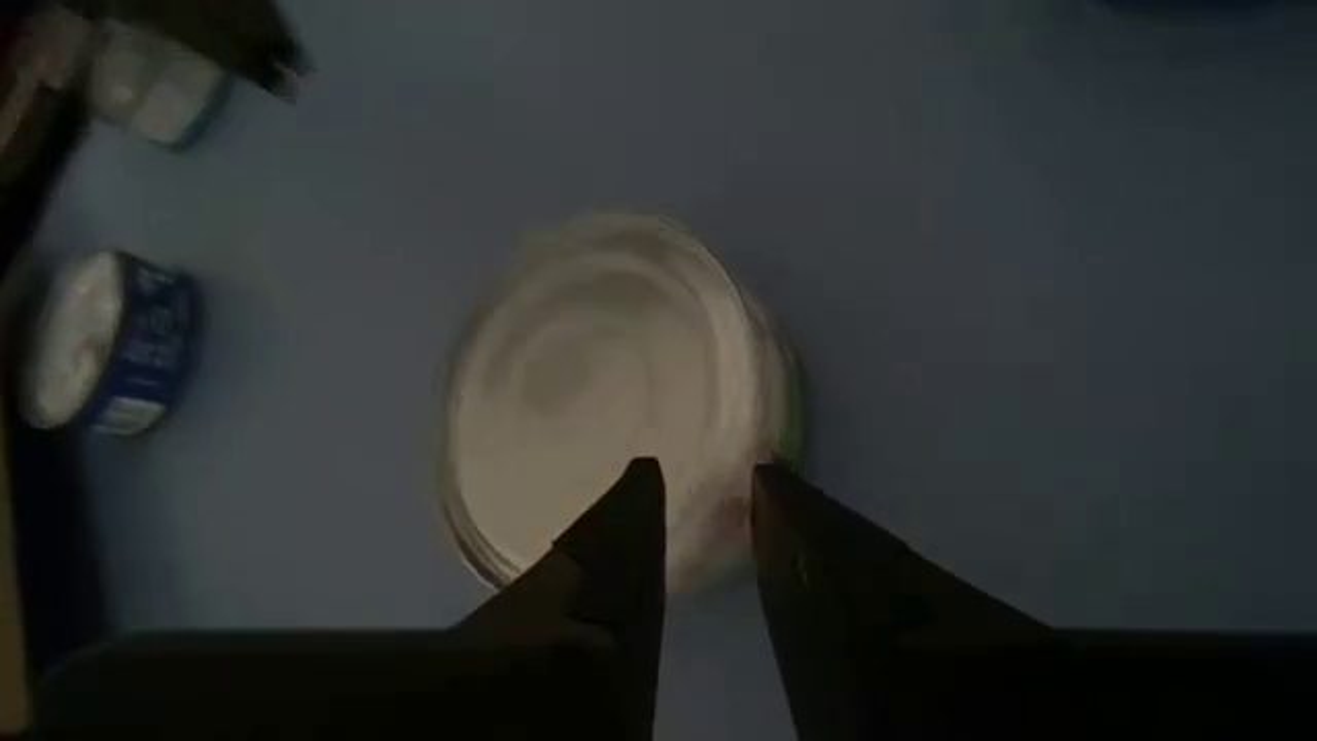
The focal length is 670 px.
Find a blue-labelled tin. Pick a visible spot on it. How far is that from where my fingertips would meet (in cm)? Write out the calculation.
Where the fingertips would meet: at (723, 494), depth ≈ 11.0 cm
Blue-labelled tin: at (116, 326), depth ≈ 27.2 cm
Forward = object depth - fingertip depth = 27.2 - 11.0 = 16.2 cm
Right of the fingertips ≈ -23.5 cm
Down from the fingertips ≈ -4.0 cm
Distance = sqrt(forward^2 + right^2 + down^2) = sqrt(16.2^2 + (-23.5)^2 + (-4.0)^2) = 28.8 cm
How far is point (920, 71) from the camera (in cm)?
15.1
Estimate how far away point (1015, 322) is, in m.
0.130
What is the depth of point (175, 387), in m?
0.290
